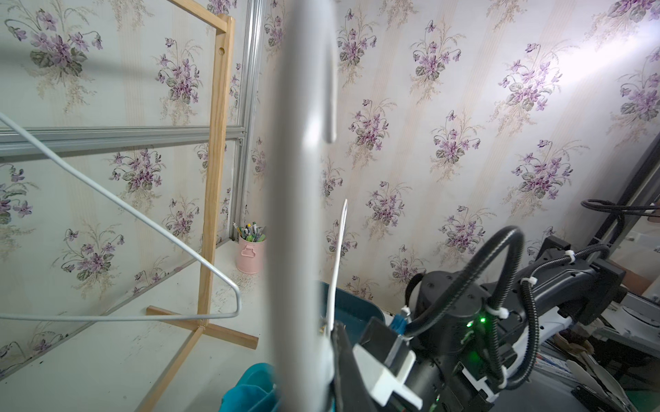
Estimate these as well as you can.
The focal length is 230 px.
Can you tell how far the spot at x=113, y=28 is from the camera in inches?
16.9
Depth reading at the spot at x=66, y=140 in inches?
15.1
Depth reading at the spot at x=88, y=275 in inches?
20.0
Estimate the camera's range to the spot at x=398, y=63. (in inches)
24.7
